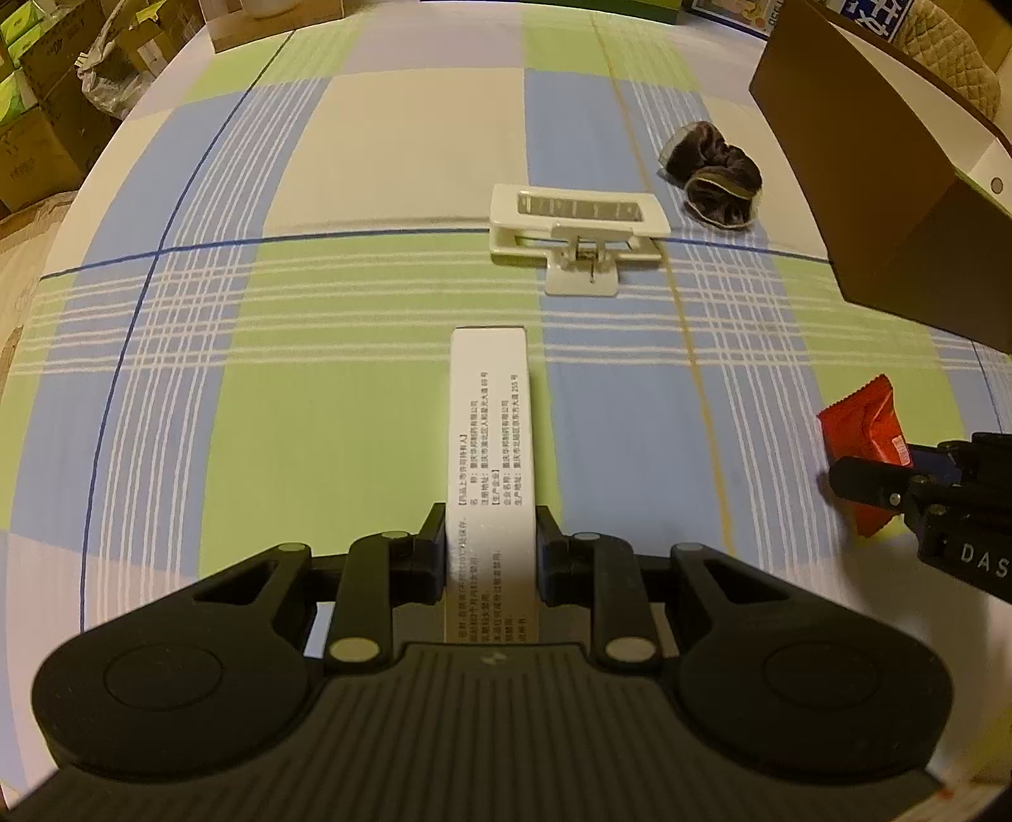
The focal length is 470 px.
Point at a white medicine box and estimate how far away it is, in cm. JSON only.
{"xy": [488, 435], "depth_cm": 14.7}
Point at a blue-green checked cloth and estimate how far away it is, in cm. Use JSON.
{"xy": [315, 411], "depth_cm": 18.8}
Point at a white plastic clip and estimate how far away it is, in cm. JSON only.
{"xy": [579, 235], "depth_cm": 19.9}
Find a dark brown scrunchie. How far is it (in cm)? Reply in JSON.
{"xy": [715, 173], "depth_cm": 21.5}
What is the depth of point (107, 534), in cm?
15.8
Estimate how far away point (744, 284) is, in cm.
22.7
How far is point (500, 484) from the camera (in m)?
0.141
